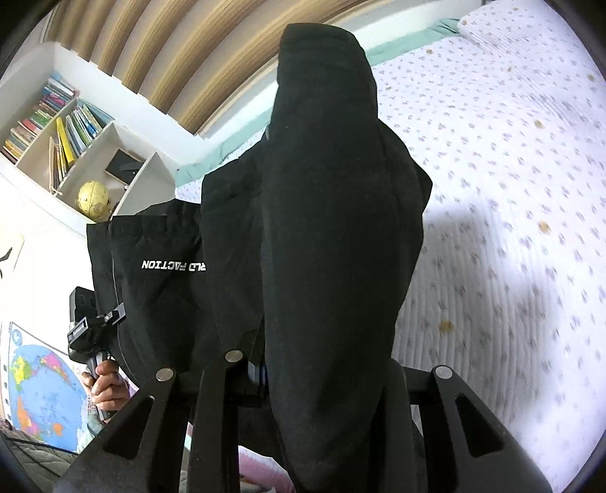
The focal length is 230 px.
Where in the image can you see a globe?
[93, 197]

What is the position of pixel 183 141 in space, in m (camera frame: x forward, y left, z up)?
(0.996, 0.626, 0.586)

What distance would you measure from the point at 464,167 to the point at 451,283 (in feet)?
0.638

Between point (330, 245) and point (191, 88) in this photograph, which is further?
point (191, 88)

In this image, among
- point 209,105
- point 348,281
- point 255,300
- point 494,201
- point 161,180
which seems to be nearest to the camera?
point 348,281

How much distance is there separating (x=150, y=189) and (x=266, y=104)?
85.1cm

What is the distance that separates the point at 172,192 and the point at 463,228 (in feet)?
4.925

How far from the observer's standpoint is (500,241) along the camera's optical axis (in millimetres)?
218

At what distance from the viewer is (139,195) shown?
1048 millimetres

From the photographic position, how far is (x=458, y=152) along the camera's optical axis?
0.309 meters

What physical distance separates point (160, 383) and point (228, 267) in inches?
5.10

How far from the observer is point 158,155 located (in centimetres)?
106.8

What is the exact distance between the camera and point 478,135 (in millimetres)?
281

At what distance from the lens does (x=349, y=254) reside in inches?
2.46

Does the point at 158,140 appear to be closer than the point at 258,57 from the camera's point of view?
No

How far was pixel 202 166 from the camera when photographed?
108.1cm

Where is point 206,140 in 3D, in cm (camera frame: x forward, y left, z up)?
(99.8, 48.6, 57.0)

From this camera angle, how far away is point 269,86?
0.748m
